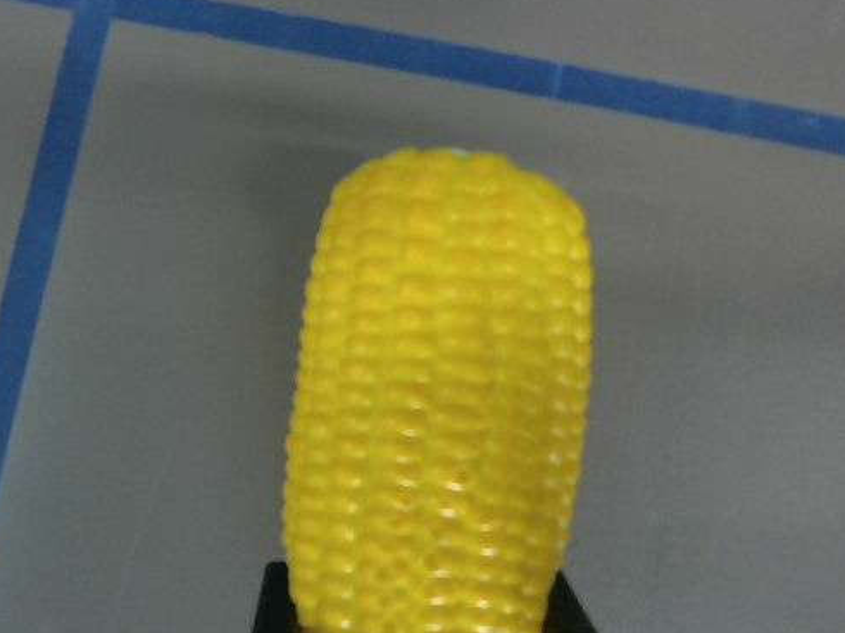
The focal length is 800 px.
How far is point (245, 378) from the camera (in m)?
0.19
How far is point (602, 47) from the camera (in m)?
0.20
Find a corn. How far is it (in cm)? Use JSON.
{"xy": [438, 414], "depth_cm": 13.0}
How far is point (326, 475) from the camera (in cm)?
13.4
